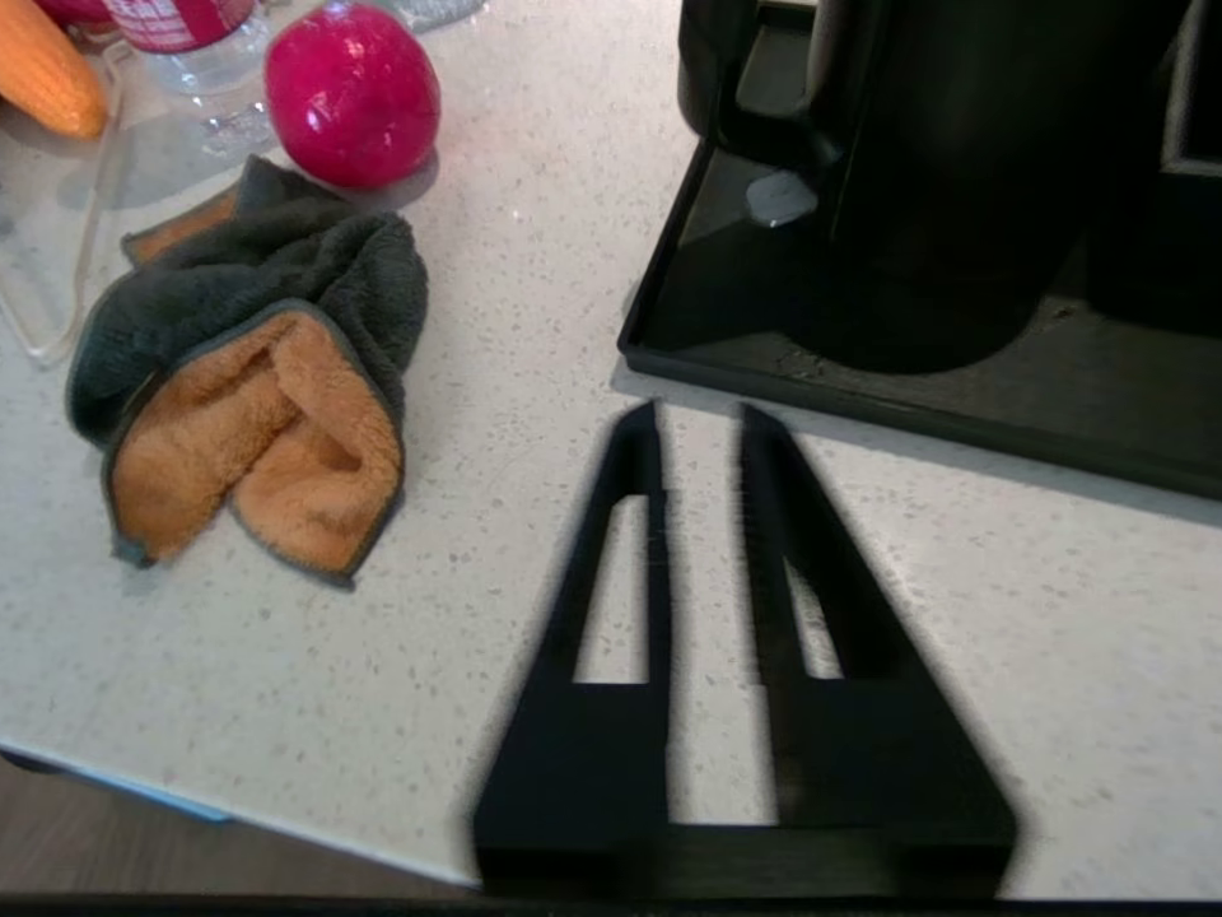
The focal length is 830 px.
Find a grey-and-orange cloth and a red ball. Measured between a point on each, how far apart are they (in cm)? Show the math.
Grey-and-orange cloth: at (251, 335), depth: about 32.4 cm
Red ball: at (353, 91), depth: about 35.9 cm
Gap across the image: about 11.6 cm
Depth gap = 35.9 - 32.4 = 3.5 cm
Straight-line distance = sqrt(gap across the image^2 + depth gap^2) = sqrt(11.6^2 + 3.5^2) = 12.1 cm
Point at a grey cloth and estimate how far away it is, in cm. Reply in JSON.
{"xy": [307, 250], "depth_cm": 36.0}
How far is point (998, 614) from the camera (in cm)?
29.6
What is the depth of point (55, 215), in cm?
42.2
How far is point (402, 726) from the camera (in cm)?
28.6
